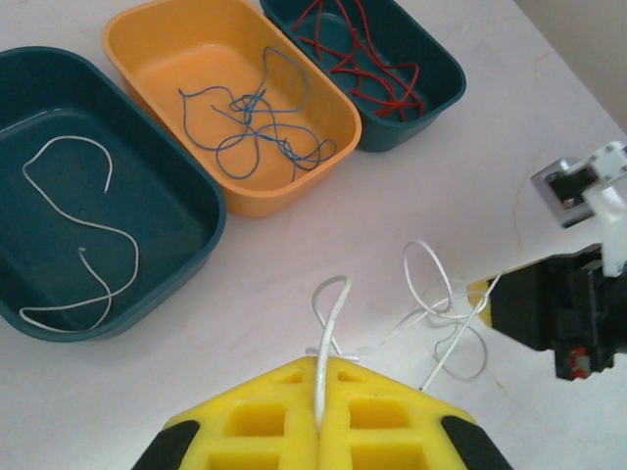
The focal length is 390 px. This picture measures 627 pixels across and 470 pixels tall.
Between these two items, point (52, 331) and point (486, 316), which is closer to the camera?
point (52, 331)

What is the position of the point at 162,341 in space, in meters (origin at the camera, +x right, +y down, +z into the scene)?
(-0.123, 0.086, 0.310)

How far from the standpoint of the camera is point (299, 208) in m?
0.39

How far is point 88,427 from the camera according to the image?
0.27m

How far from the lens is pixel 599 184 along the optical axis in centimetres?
22.2

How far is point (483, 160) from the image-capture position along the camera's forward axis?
485mm

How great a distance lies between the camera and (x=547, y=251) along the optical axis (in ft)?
1.46

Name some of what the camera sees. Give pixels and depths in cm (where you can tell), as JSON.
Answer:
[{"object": "table", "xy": [470, 186], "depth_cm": 46.0}, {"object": "white cables", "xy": [436, 315]}, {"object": "orange bin", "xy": [161, 59], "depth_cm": 41.7}]

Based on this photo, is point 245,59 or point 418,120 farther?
point 245,59

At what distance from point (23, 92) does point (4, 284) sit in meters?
0.18

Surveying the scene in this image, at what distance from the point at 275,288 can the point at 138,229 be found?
5.22 inches

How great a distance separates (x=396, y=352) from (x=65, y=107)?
15.32 inches

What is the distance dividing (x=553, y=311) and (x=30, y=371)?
1.206 feet

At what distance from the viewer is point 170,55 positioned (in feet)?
1.39

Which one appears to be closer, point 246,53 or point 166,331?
point 166,331

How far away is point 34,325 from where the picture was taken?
237 millimetres

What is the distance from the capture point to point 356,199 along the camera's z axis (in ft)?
1.36

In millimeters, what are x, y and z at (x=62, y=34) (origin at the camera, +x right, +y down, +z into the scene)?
(-274, -217, 415)
